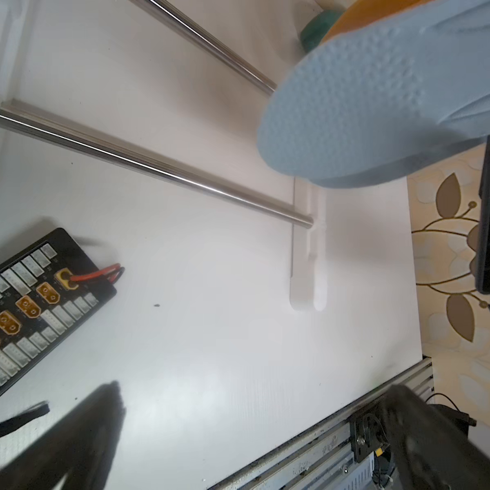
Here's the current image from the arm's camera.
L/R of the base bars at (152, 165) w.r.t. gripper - left
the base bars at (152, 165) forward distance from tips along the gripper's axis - 9in
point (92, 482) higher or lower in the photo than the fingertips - lower
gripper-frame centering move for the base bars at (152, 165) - left 4in, then up 1in
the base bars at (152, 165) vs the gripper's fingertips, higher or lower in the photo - higher
